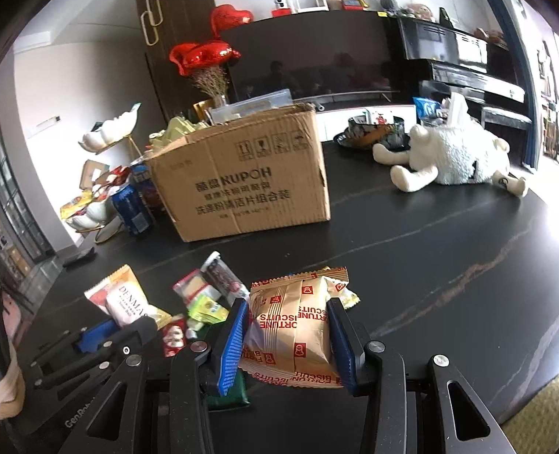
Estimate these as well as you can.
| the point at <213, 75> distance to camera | 1.313 m. |
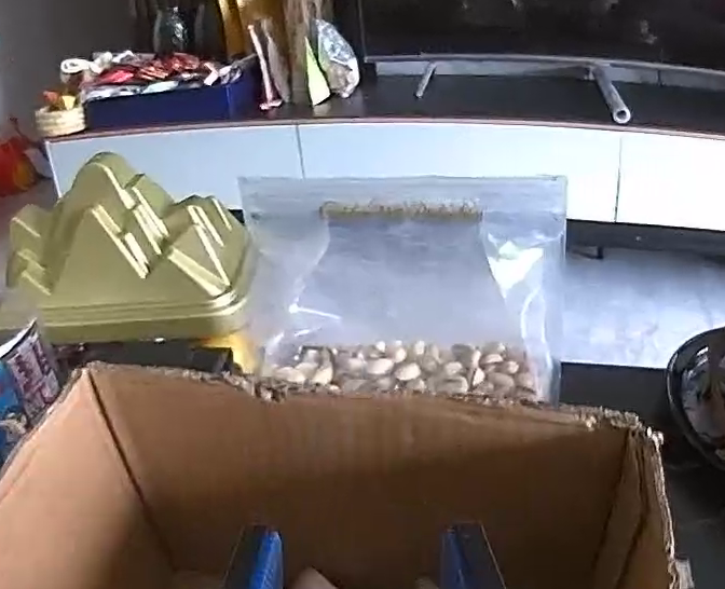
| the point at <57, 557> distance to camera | 0.246 m. |
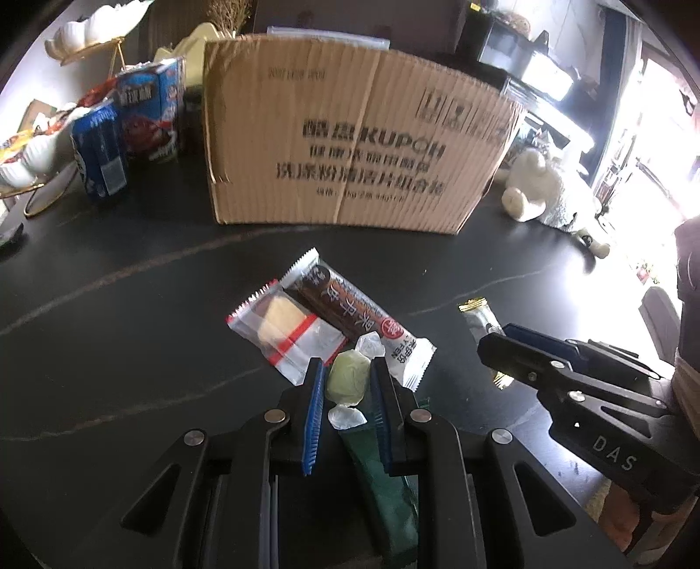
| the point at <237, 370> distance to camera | 0.142 m. |
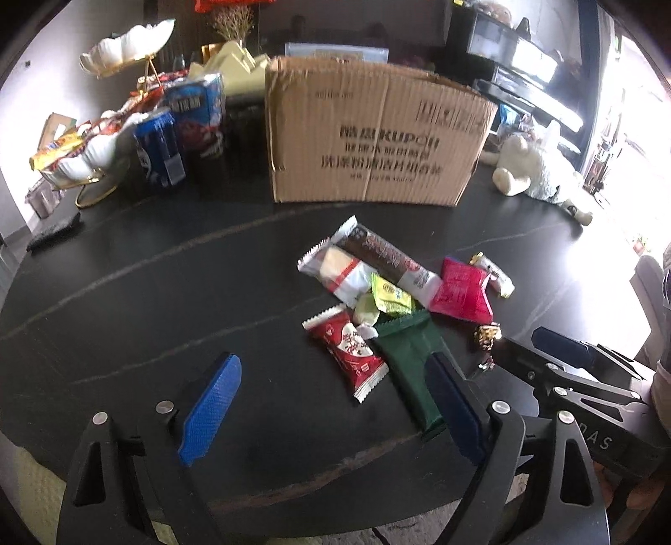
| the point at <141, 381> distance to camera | 0.149 m. |
